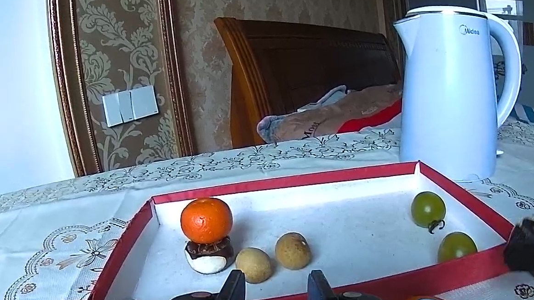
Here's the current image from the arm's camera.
(1) The orange at <206, 220> — depth?
Solution: roughly 0.269 m
(2) Which is closer: the tall white electric kettle, the wooden headboard?
Solution: the tall white electric kettle
(3) How far should the jaws open to grab the orange at <206, 220>?
Solution: roughly 0.043 m
(4) How far off is the wooden headboard at <285, 65> from the tall white electric kettle at <451, 113>?
Solution: roughly 1.105 m
